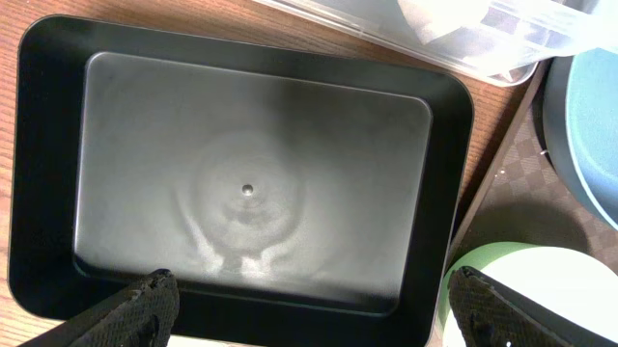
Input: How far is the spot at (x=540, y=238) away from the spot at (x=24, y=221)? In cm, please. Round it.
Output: Approximately 35 cm.
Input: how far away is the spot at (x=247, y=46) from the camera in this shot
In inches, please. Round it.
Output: Approximately 7 in.
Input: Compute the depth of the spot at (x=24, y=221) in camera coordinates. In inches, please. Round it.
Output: Approximately 8 in.
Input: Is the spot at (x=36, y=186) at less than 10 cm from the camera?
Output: Nope.
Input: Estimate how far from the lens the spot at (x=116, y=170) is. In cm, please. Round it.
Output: Approximately 23 cm.
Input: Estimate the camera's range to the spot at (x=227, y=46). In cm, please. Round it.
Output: Approximately 19 cm.
